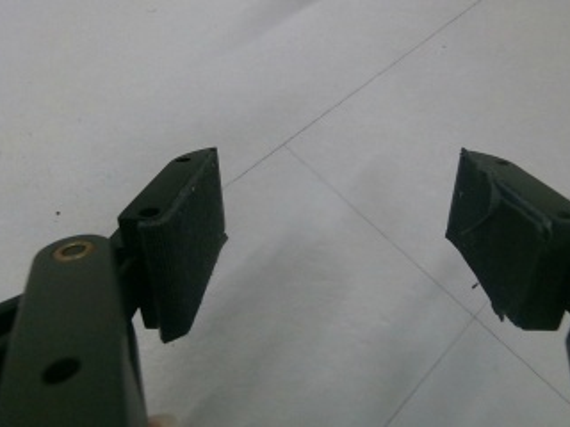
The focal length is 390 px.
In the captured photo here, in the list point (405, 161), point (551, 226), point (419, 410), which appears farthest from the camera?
point (405, 161)

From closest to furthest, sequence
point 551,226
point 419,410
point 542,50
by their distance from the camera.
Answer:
point 551,226 → point 419,410 → point 542,50

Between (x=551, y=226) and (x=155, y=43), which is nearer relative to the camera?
(x=551, y=226)

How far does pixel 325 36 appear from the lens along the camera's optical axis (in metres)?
0.182

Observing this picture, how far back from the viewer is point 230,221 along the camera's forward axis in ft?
0.459

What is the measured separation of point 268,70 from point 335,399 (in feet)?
0.443

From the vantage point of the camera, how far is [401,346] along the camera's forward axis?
4.71 inches

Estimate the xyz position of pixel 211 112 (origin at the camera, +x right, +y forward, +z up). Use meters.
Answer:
(-0.030, 0.162, 0.042)

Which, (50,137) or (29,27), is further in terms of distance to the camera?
(29,27)

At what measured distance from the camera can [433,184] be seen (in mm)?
145

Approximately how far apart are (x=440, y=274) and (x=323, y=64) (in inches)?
4.15

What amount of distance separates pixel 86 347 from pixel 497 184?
87mm

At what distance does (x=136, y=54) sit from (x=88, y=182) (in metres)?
0.067

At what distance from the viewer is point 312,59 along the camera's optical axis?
17.6cm

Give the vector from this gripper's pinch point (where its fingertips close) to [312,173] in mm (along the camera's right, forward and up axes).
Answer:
(-1, 42, 11)

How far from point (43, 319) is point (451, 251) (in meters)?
0.120

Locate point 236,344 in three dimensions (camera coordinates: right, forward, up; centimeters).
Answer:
(-1.5, 12.1, -4.1)

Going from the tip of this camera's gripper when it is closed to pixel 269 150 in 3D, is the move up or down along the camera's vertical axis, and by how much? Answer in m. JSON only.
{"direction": "up", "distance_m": 0.020}

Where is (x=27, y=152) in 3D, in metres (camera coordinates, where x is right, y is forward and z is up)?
(-0.098, 0.154, 0.023)

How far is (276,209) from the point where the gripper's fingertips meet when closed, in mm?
38

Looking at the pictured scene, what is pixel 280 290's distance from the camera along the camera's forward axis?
0.129 m

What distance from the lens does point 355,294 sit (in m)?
0.127

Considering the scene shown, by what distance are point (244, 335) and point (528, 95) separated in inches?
6.05

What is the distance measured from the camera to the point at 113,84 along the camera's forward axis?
169mm

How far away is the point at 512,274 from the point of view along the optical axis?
0.082 meters

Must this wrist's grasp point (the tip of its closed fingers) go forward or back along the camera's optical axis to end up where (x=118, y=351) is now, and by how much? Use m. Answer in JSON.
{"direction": "back", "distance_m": 0.050}
